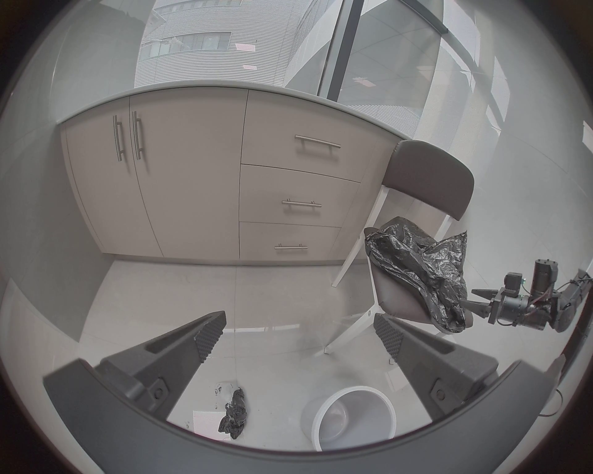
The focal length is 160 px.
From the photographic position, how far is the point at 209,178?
461 mm

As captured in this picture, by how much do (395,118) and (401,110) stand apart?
85 mm

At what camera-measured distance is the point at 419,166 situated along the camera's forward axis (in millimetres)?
428

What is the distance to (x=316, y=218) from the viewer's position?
2.182 ft

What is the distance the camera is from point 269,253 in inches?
29.23

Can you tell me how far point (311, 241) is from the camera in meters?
0.751

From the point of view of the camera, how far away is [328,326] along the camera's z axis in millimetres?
673

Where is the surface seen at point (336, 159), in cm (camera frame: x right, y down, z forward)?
(13.4, -26.8, 50.7)

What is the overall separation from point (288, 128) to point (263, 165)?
13.9 cm

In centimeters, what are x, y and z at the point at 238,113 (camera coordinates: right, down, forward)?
(-16.3, -34.4, 35.8)

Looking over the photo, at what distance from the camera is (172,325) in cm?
50.3

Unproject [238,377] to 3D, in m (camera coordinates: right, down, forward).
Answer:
(-0.210, 0.506, 0.436)

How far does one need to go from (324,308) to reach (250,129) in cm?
79.8

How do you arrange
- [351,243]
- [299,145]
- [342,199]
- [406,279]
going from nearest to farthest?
[406,279], [299,145], [342,199], [351,243]

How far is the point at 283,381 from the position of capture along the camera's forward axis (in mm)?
459

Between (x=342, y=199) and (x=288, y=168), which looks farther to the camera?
(x=342, y=199)

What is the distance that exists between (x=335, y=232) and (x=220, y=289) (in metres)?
0.611

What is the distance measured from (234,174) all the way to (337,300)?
0.751 metres

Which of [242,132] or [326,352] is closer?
[242,132]

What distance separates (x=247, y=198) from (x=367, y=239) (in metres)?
0.414

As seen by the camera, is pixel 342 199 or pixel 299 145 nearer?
pixel 299 145

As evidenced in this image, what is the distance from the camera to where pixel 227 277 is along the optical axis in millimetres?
763

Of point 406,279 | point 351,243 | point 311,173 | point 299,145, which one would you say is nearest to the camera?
point 406,279
